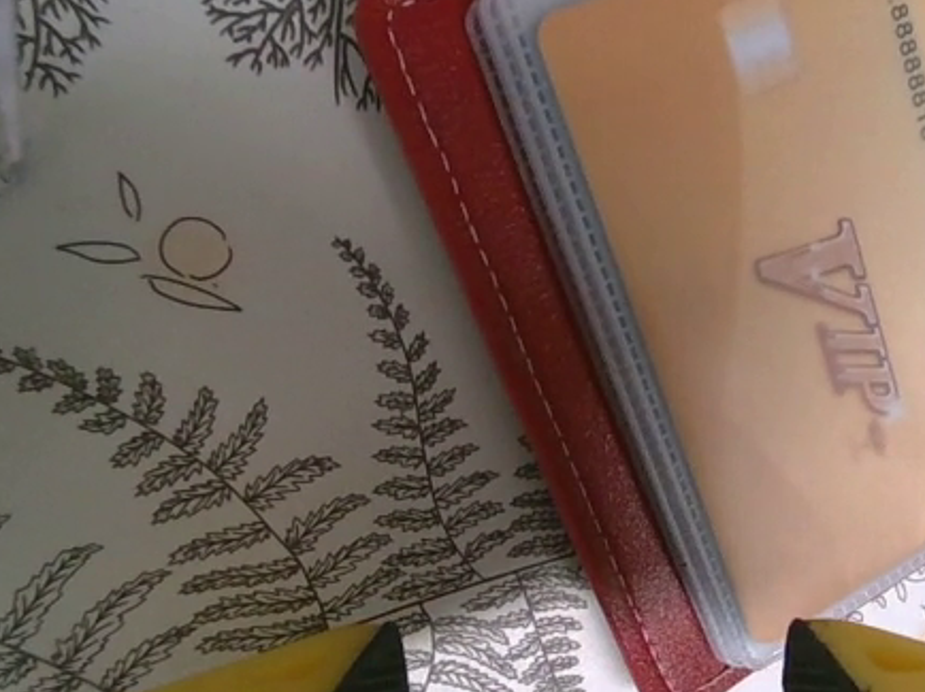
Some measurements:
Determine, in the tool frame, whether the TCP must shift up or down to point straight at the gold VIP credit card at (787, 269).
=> Up
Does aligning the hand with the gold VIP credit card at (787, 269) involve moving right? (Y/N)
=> Y
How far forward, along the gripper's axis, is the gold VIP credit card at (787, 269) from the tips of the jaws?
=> Approximately 3.1 centimetres
